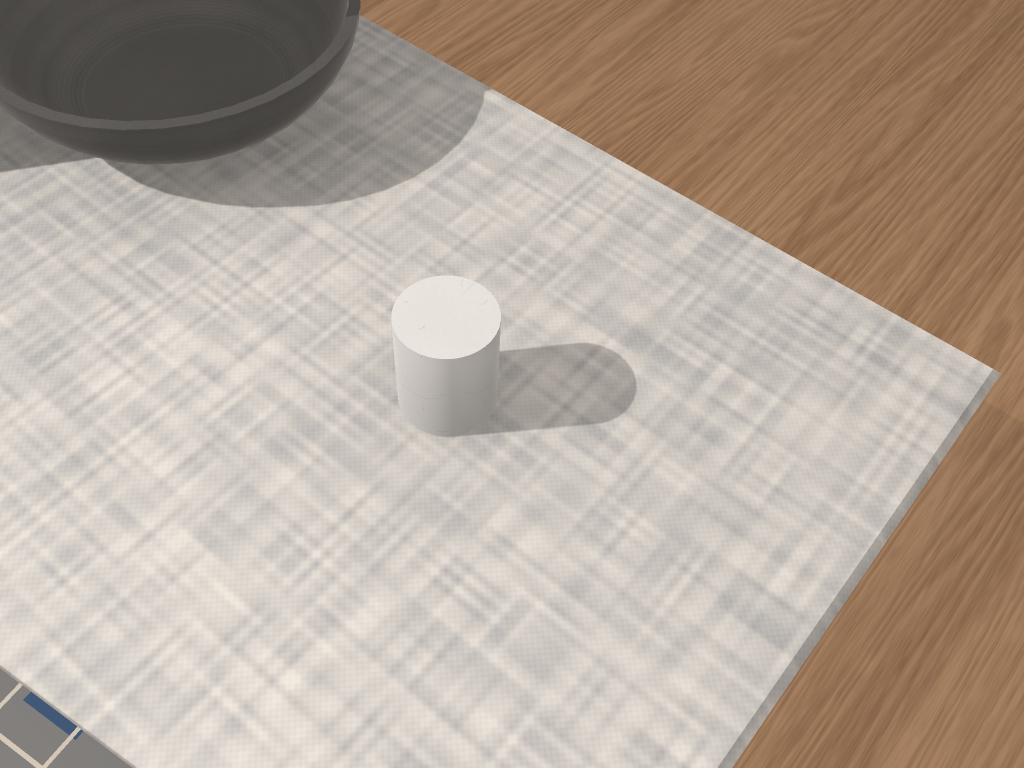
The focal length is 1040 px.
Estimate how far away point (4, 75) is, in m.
0.257
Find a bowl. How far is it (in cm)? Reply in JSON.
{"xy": [168, 71], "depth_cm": 28.1}
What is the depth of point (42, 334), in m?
0.231
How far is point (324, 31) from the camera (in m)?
0.279
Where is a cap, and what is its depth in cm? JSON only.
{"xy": [446, 354], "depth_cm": 19.8}
